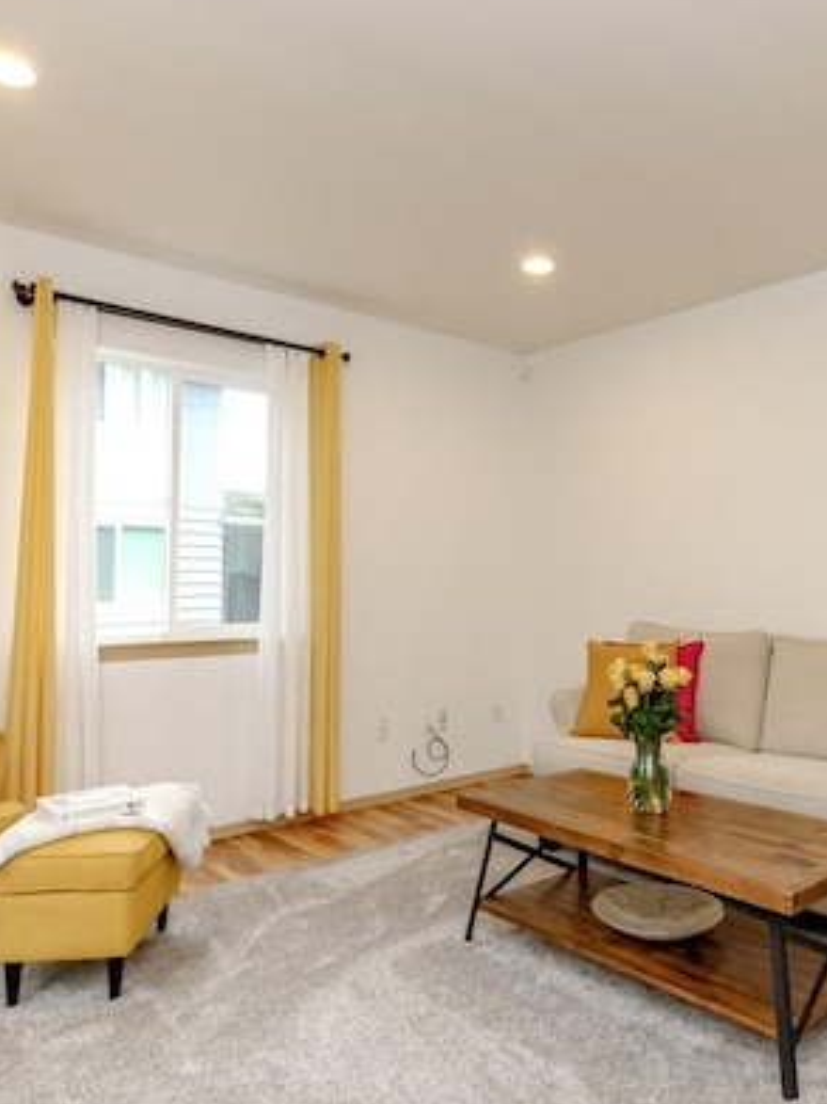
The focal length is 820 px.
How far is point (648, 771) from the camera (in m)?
2.561
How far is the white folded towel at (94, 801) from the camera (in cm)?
246.1
